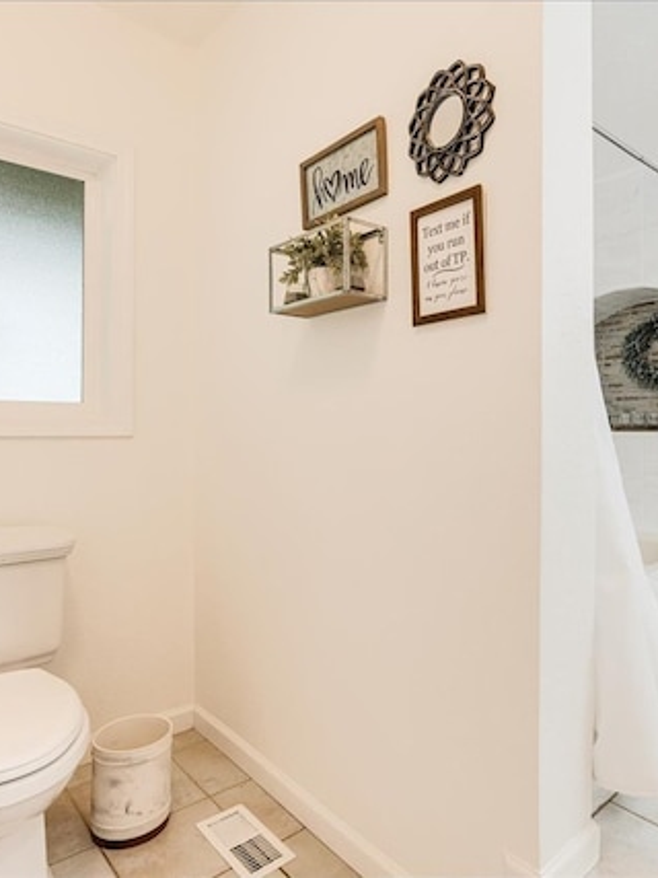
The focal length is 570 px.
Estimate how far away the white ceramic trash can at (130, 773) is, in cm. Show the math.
Edges: (132, 716), (128, 846)
True size ≈ 34.9 cm
Apparent size = √((132 - 128)² + (846 - 716)²) = 130 px
Distance = focal length × true size / apparent size = 570 × 34.9 / 130 = 153.0 cm
